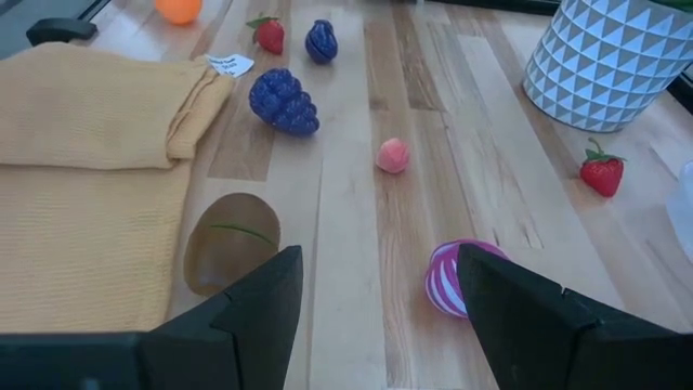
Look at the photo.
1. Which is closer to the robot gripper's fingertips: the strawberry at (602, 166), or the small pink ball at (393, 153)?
the small pink ball
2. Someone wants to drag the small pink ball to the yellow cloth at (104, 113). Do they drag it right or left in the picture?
left
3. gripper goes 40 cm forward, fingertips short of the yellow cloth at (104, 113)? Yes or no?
no
